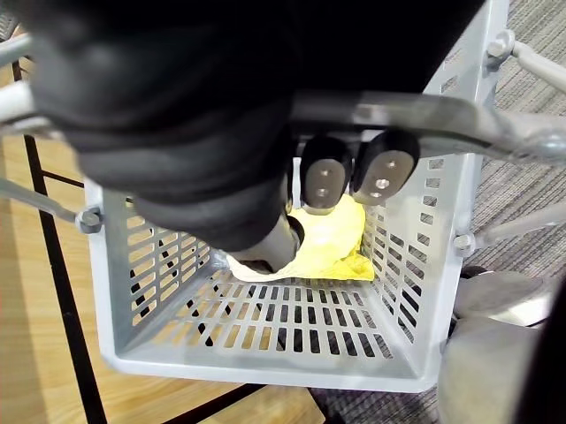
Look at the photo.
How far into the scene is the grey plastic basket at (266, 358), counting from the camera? about 25.1 centimeters
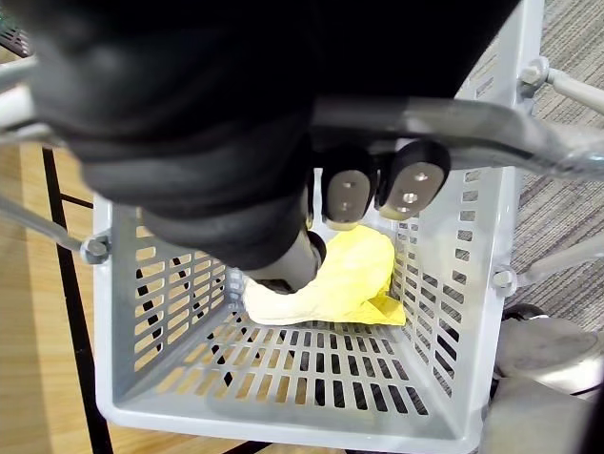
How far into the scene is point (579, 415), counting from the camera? about 15.1 centimeters
